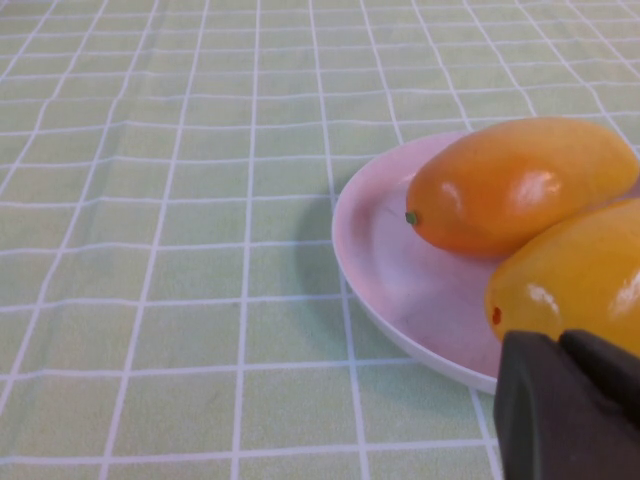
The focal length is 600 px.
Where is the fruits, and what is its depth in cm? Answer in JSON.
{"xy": [520, 184], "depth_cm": 26.5}
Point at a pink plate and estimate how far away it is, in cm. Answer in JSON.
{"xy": [385, 271], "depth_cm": 29.2}
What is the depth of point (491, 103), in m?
0.410
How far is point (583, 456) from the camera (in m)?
0.067
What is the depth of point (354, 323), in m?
0.272
